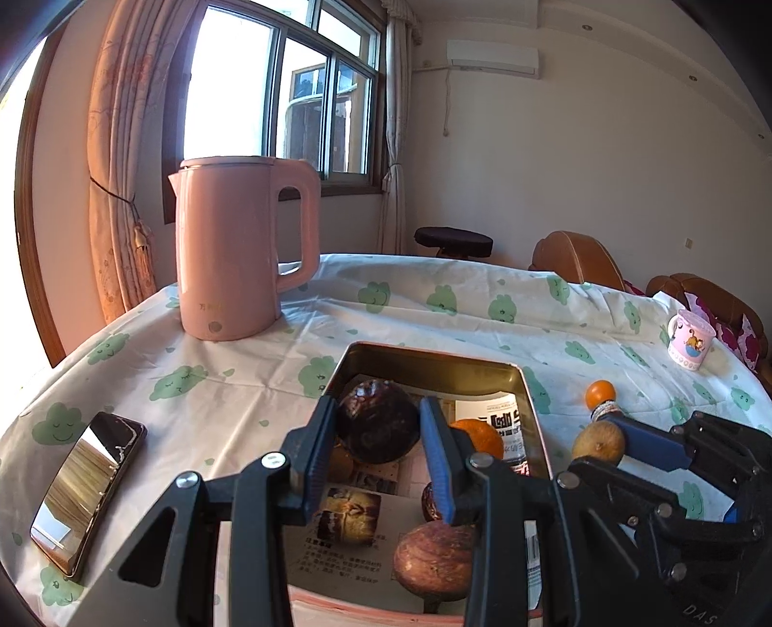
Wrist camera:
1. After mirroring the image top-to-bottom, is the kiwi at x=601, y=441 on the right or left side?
Right.
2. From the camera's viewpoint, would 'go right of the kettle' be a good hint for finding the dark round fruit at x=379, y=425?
Yes.
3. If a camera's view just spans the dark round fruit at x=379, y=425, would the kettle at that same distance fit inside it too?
No.
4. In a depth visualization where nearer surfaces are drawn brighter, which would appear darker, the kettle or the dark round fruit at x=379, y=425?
The kettle.
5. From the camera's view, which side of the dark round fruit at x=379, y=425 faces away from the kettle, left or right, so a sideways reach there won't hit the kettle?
Right.
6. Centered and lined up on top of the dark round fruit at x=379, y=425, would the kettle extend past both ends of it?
Yes.
